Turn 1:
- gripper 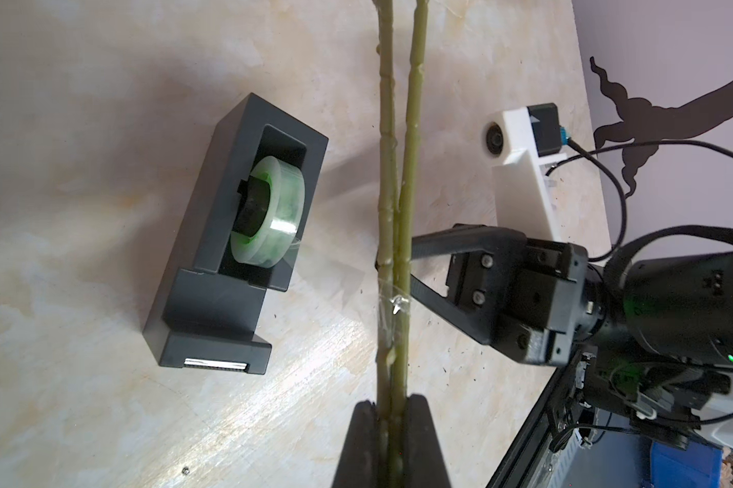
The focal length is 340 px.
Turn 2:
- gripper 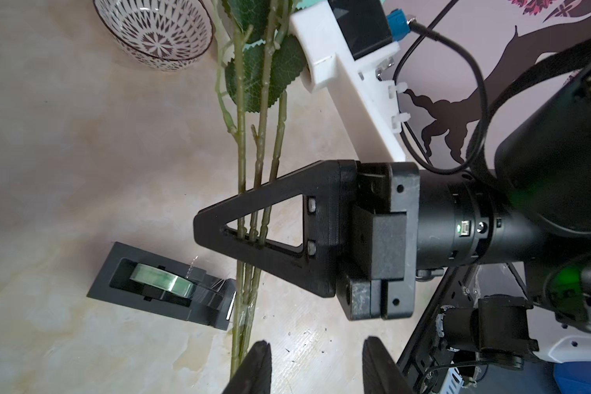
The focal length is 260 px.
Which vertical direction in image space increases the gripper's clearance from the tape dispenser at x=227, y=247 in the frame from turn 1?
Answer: Down.
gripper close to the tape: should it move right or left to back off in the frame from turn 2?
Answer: Right.
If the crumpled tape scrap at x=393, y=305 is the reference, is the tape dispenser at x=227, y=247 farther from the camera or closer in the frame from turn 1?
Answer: Farther.
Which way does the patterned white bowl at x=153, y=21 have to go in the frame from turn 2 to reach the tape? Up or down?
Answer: Down.
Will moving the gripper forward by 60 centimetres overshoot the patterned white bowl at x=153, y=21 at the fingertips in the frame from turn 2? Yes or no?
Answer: Yes.
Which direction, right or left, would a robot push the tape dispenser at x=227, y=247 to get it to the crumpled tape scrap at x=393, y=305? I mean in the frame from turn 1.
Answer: Right.
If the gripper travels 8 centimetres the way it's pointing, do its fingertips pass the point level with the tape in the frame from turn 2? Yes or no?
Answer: No.
